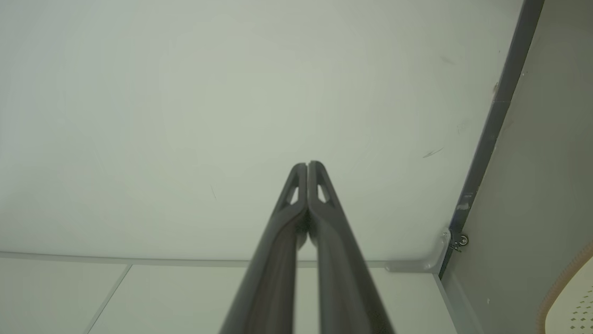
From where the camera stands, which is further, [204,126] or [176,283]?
[176,283]

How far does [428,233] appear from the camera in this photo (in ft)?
3.265

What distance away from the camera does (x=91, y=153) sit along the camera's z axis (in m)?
0.840

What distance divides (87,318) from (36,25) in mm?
913

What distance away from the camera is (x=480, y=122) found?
76.0cm

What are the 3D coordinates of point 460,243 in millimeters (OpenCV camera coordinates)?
(590, 275, 928)

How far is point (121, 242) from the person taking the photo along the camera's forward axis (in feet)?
3.467

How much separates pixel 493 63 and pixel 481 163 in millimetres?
300

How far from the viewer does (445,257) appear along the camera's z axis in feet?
3.305

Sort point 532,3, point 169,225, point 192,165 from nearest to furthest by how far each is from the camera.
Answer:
point 532,3, point 192,165, point 169,225

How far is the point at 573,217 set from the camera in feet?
1.771

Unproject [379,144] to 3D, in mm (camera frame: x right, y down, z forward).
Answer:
(250, -68, 806)

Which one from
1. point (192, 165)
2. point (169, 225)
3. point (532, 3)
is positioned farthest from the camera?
point (169, 225)

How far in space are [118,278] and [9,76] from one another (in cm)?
76.2

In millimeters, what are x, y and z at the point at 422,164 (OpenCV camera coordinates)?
(398, -8, 838)

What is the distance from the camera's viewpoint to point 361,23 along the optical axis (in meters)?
0.638

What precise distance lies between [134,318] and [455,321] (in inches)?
43.44

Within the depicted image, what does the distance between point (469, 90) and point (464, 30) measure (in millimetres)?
155

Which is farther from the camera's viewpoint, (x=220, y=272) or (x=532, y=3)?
(x=220, y=272)

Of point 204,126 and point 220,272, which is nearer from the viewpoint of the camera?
point 204,126

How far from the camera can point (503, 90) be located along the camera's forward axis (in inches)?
27.79

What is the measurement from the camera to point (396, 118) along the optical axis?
0.761m

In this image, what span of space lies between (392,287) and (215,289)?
679 millimetres
